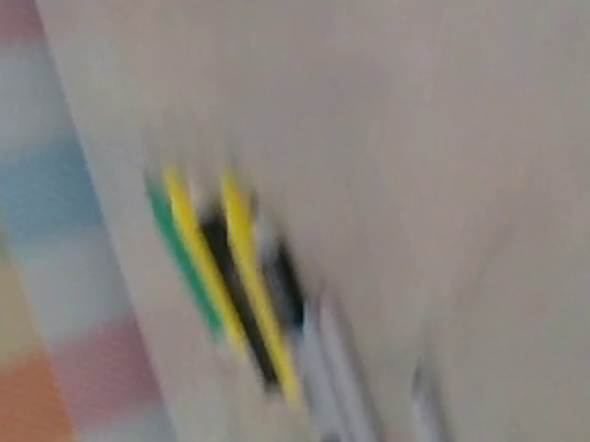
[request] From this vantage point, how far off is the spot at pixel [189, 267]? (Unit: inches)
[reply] about 19.4 in
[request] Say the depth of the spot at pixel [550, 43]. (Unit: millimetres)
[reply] about 208 mm
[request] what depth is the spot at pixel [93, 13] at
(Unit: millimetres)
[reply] about 549 mm
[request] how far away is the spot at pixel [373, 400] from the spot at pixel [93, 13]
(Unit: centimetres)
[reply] about 33.3 cm
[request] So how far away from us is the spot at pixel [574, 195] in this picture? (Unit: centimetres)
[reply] about 21.7 cm
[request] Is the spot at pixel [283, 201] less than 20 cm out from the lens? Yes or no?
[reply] no
